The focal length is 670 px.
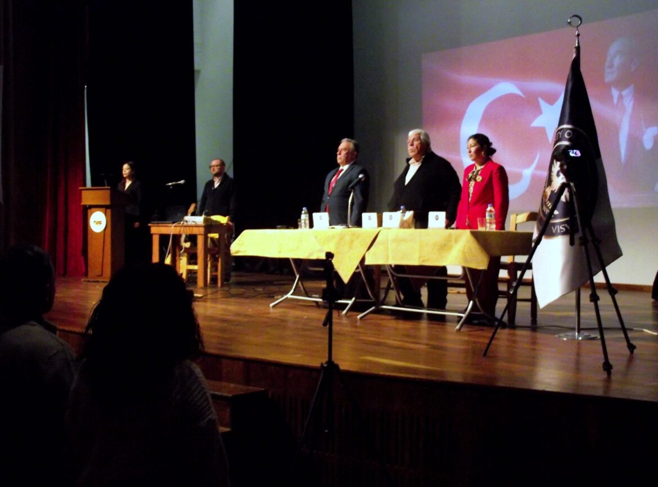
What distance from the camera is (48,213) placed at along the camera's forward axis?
26.5 ft

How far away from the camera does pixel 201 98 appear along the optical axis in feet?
32.9

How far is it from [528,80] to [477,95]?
2.10 feet

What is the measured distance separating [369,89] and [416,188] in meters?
4.40

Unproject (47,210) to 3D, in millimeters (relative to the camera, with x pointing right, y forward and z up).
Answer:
(-3384, 8062, 396)

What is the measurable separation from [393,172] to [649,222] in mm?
3219

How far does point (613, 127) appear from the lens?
692cm

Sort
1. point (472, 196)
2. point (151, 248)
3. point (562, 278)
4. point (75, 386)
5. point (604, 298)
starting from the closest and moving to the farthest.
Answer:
point (75, 386)
point (562, 278)
point (472, 196)
point (604, 298)
point (151, 248)

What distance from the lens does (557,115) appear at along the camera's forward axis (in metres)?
7.21

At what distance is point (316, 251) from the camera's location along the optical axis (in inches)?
177

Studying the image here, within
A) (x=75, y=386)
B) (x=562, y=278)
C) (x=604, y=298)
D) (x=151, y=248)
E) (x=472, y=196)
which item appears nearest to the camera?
(x=75, y=386)

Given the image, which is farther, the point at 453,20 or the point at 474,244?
the point at 453,20

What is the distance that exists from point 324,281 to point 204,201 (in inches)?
67.4

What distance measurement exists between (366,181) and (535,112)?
118 inches

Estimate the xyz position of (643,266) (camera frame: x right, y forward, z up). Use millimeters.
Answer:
(3305, 7055, -240)

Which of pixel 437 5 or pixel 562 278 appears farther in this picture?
pixel 437 5

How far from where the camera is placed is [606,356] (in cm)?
269

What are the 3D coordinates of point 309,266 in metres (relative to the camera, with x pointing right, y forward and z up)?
(-0.18, 6.02, -0.20)

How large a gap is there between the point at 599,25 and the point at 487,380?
579 centimetres

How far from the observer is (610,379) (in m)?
2.62

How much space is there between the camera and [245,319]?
4395 millimetres

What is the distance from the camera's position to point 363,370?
271cm
